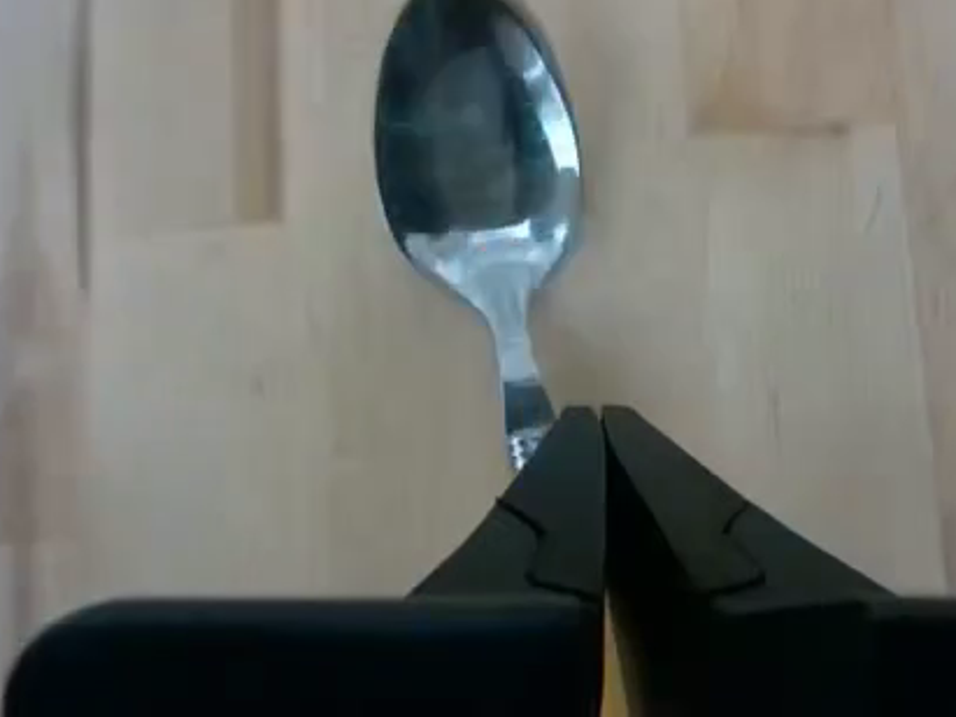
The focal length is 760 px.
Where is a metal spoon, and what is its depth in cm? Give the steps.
Pixel: (475, 112)
Edge pixels: (387, 222), (578, 222)
Span in the image = 578 - 387 = 191 px
Physical span ≈ 3.7 cm
Depth = focal length × physical span / span in the image = 760 × 3.7 / 191 = 14.7 cm
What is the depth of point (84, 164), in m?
0.16
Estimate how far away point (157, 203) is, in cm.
16.2
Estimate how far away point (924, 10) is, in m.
0.16
